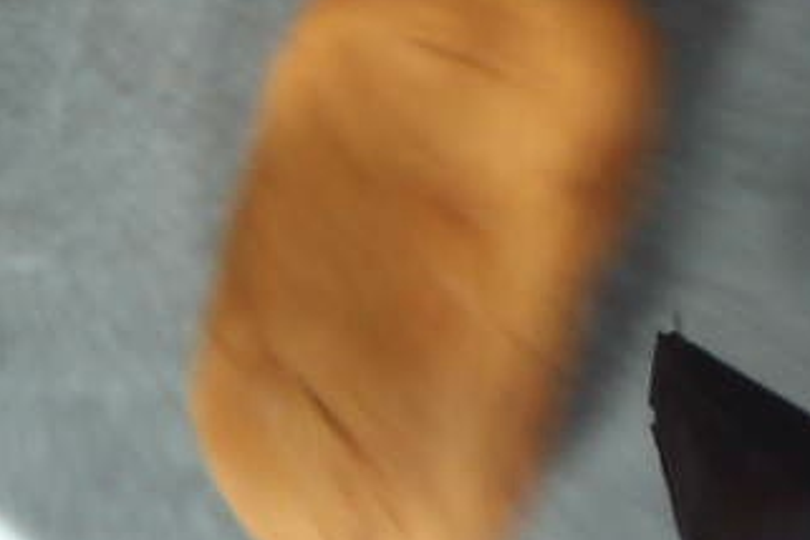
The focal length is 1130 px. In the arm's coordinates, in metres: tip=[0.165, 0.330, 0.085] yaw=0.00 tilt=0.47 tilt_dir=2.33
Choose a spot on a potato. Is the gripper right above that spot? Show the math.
Potato: at (430, 258)
Spot straight below the gripper: (336, 354)
Offset right in the picture ≈ 0.011 m
Offset up in the picture ≈ 0.012 m
Picture right, in the arm's axes = (cos(yaw), sin(yaw)) = (cos(0.00), sin(0.00)) = (1.000, 0.000)
Picture up, in the arm's axes = (-sin(yaw), cos(yaw)) = (0.000, 1.000)
Move = offset right × picture right + offset up × picture up = 0.011 × (1.000, 0.000) + 0.012 × (0.000, 1.000) = (0.011, 0.012) m
New position = tip + move = (0.165, 0.330) + (0.011, 0.012) = (0.176, 0.342) m
Length of the move = √(0.011² + 0.012²) = 0.016 m
Lined up (within 0.02 m)? 0.016 < 0.02, so yes
